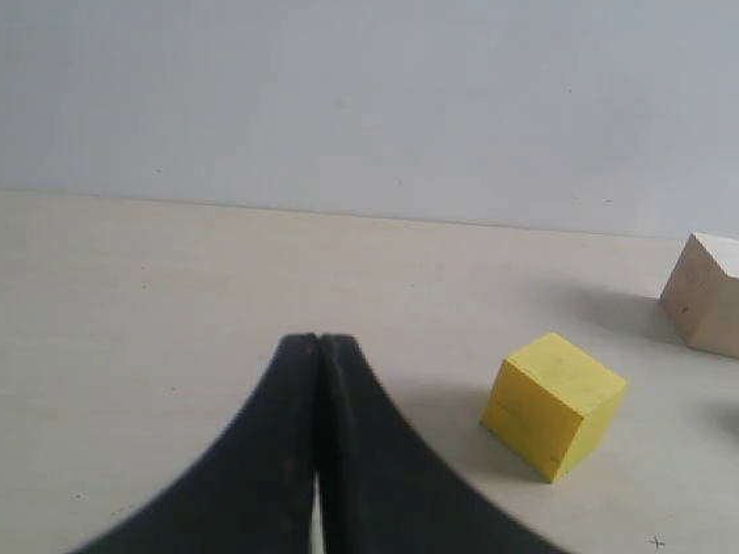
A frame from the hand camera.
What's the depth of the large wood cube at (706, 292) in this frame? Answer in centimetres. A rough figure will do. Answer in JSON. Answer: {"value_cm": 56}
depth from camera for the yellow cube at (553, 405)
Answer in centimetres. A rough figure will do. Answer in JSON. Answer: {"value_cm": 41}
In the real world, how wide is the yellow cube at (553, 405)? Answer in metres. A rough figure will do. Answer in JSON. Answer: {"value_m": 0.09}
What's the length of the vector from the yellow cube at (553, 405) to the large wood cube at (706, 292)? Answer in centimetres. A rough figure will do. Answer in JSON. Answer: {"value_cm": 25}
